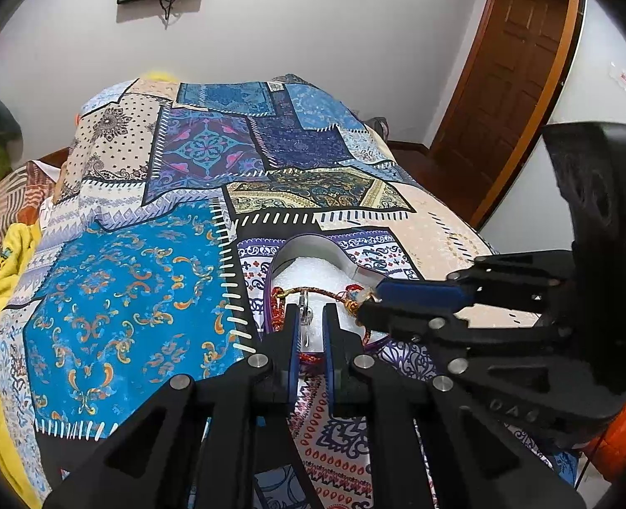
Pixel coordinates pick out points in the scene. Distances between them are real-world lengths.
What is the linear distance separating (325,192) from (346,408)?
10.33 inches

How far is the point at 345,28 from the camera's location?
100.4 cm

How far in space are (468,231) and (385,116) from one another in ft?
5.473

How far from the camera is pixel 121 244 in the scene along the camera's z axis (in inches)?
8.39

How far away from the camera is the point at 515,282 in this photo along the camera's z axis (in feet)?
0.347

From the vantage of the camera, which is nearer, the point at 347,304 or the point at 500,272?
the point at 500,272

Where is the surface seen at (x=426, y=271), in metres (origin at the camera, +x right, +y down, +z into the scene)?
(0.119, 0.018, 0.251)

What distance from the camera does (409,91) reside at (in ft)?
4.963

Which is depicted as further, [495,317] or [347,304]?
[495,317]

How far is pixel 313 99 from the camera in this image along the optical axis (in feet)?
1.973

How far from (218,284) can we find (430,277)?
20.4cm

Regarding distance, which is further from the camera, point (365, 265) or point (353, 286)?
point (365, 265)

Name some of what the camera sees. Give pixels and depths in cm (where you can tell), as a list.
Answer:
- silver ring [305, 312]
- bed [118, 296]: 15.3 cm
- wooden door [508, 84]
- heart-shaped jewelry box [311, 246]: 19.8 cm
- yellow blanket [2, 271]

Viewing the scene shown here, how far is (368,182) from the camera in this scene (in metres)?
0.376

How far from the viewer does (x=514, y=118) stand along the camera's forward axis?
44.51 inches

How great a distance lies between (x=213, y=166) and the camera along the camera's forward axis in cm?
38.2

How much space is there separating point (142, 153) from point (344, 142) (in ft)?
1.429

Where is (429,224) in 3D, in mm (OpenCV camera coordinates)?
(158, -40, 318)
